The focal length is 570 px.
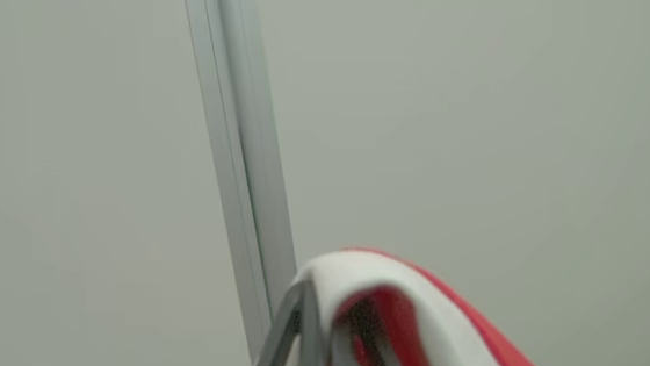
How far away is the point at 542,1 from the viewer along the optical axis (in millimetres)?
725

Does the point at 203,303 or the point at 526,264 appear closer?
the point at 203,303

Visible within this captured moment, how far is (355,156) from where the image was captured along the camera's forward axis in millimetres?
615

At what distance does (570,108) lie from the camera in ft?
2.47

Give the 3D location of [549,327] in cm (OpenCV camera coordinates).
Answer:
(30.4, 19.5, 74.8)

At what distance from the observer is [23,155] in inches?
18.79

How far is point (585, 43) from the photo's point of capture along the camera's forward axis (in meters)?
0.76

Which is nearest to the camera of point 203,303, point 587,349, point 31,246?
point 31,246

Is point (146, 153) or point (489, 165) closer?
point (146, 153)

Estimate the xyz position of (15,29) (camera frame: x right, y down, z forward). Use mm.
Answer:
(-246, -121, 475)

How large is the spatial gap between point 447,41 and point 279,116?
0.730 ft

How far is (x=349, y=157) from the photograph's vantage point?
2.009ft

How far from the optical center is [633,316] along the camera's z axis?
32.53 inches

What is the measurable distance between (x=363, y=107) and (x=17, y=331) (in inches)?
15.38

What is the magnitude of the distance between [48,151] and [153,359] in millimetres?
206

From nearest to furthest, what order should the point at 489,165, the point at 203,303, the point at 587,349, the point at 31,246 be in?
1. the point at 31,246
2. the point at 203,303
3. the point at 489,165
4. the point at 587,349

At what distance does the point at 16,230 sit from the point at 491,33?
0.54 meters

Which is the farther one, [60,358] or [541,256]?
[541,256]

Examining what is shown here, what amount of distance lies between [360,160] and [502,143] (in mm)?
199

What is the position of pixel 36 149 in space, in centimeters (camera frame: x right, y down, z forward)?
(-23.7, -2.7, 48.1)

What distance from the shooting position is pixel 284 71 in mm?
579

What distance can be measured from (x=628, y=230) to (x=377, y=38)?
48.2cm

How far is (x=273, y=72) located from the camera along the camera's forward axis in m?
0.57
